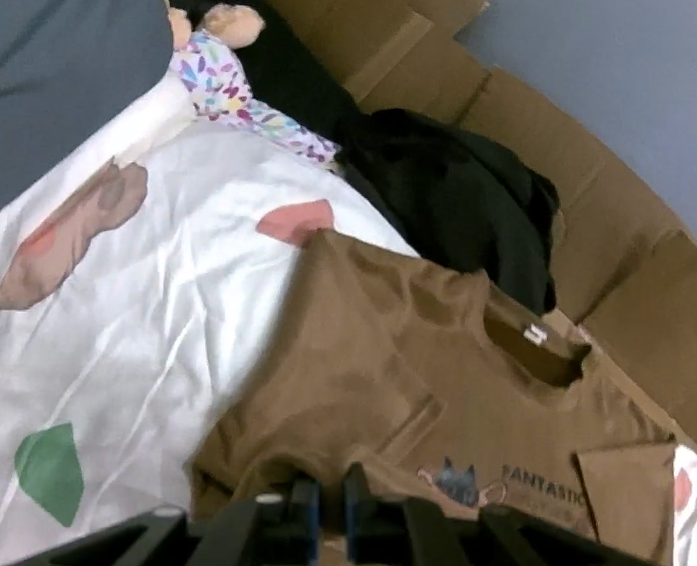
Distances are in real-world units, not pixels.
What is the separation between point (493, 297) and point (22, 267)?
0.452 meters

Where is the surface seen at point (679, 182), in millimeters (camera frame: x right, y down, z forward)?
(416, -146, 488)

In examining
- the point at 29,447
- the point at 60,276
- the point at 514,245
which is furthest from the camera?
the point at 514,245

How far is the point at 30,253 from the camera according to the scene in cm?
31.4

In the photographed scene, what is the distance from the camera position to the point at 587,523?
0.382 metres

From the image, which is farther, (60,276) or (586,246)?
(586,246)

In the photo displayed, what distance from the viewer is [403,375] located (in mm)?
401

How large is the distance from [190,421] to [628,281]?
0.534 meters

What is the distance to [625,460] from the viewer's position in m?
0.449

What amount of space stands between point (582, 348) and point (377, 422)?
31.2 centimetres

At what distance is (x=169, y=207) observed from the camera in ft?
1.199

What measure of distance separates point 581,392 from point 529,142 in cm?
30.4

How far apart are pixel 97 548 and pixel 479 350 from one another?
43.1 cm

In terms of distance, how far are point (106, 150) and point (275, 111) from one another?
24.0cm

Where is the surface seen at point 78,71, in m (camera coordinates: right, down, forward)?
(-0.193, -0.166, 0.287)

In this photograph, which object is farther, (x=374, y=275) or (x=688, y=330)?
(x=688, y=330)

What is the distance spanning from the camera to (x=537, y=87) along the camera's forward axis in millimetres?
511

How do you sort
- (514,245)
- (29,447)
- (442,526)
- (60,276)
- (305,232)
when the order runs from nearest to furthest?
(442,526)
(29,447)
(60,276)
(305,232)
(514,245)

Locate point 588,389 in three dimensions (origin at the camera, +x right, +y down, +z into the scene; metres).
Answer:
(0.282, 0.113, 0.494)

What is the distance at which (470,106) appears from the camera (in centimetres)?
55.6

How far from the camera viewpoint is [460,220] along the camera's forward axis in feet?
1.599

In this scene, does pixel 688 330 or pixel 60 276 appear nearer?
pixel 60 276

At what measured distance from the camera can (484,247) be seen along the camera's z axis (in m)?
0.492
